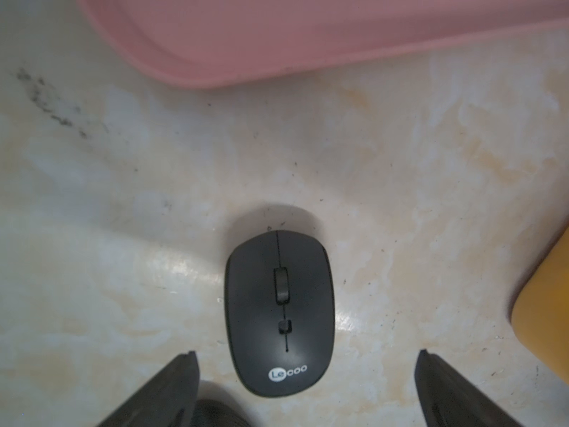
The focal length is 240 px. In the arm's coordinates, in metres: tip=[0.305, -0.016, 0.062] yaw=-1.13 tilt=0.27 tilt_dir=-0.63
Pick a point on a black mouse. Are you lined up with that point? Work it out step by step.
Black mouse: pixel (278, 276)
Where the gripper would land: (286, 312)
Offset right in the image ≈ -0.003 m
Offset up in the image ≈ 0.018 m
Image right, in the arm's axes = (cos(yaw), sin(yaw)) = (cos(-1.13), sin(-1.13)) = (0.427, -0.904)
Image up, in the arm's axes = (-sin(yaw), cos(yaw)) = (0.904, 0.427)
Move = offset right × image right + offset up × image up = -0.003 × (0.427, -0.904) + 0.018 × (0.904, 0.427) = (0.015, 0.010) m
Target = tip + move = (0.305, -0.016) + (0.015, 0.010) = (0.320, -0.006) m
Length of the move = √(0.015² + 0.010²) = 0.018 m
Lined up (within 0.02 m)? 0.018 < 0.02, so yes
